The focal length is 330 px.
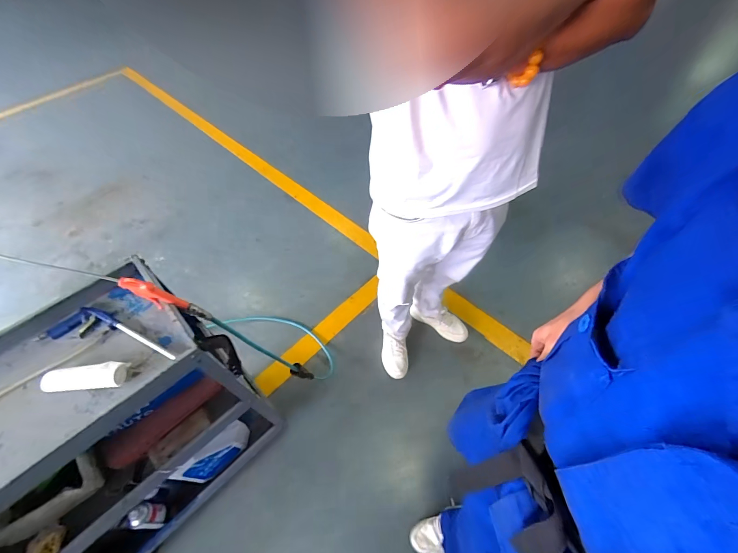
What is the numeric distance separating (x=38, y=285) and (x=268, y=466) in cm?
177.3

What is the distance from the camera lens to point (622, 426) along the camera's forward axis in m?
0.226

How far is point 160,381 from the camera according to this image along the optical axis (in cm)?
64.9

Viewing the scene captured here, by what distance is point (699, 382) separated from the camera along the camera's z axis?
17.7 cm

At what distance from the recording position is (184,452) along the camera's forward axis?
2.908 ft

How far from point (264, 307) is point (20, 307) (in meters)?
1.438

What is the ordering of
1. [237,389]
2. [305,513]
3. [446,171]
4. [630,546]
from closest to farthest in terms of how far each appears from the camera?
1. [630,546]
2. [446,171]
3. [237,389]
4. [305,513]

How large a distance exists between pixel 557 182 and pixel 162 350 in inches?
78.46

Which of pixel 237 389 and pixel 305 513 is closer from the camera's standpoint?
pixel 237 389

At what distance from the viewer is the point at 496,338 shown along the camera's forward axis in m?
1.519

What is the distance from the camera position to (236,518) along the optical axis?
1.168 metres

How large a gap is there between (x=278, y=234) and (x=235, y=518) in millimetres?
1370

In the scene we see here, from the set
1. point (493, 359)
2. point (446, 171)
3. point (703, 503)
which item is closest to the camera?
point (703, 503)

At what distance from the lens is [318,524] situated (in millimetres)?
1131

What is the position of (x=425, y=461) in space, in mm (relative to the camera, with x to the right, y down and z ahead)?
(215, 702, 1237)

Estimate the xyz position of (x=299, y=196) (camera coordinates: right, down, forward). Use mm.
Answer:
(-460, -535, 2165)

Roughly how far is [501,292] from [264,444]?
143.9 cm

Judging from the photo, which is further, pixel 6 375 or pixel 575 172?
pixel 575 172

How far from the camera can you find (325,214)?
210.5 centimetres

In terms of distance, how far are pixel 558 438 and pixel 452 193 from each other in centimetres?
45.8

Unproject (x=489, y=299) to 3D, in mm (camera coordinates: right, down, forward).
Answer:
(690, 133, 1863)

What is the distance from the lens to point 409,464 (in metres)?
1.233

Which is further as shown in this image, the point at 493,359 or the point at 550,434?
the point at 493,359
